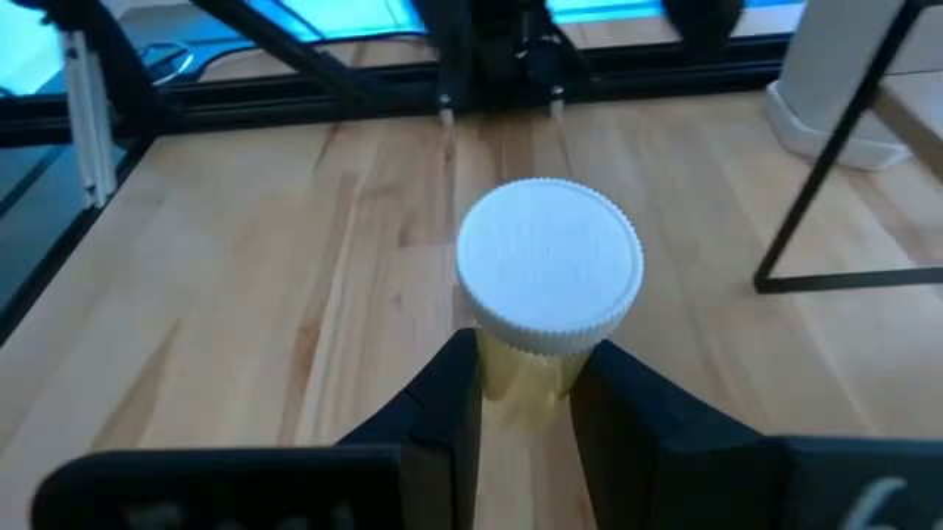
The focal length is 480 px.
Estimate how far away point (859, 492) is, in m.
0.04
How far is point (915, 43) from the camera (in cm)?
20.8
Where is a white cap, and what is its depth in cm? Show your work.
Pixel: (548, 264)
Edge pixels: (457, 266), (643, 266)
Size in pixels = 643 - 457 = 186 px
Actual size ≈ 2.5 cm
Distance from the camera = focal length · actual size / size in pixels = 480 · 2.5 / 186 = 6.5 cm
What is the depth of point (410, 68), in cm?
50.8
